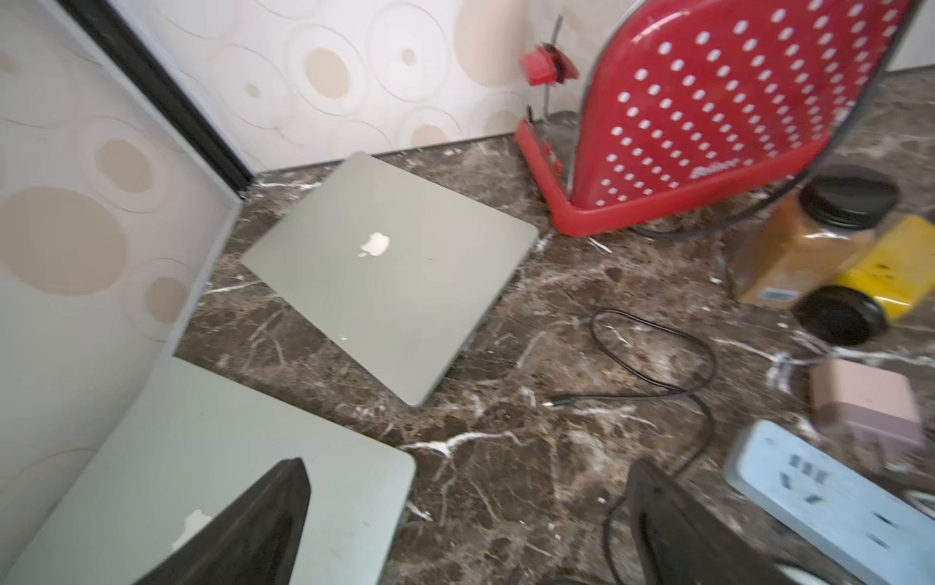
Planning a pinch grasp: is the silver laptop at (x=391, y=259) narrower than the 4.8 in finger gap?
no
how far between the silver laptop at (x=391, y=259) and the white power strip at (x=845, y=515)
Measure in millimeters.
378 mm
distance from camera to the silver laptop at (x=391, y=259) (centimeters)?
36.2 cm
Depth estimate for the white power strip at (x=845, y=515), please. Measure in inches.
7.3 in
